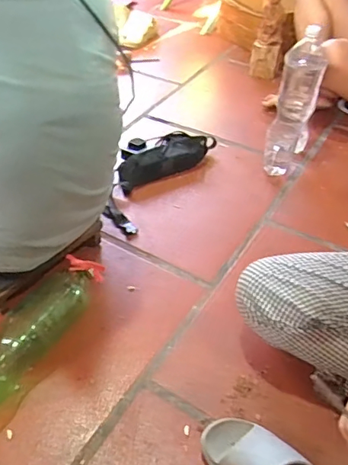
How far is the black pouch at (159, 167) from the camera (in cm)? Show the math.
Endpoints: (118, 180), (216, 139)
Actual size ~ 28.7 cm
Size in pixels = sqrt((216 - 118)**2 + (180 - 139)**2) = 106 px
Focal length ~ 480 px
Depth = focal length * actual size / size in pixels = 480 * 28.7 / 106 = 130.0 cm
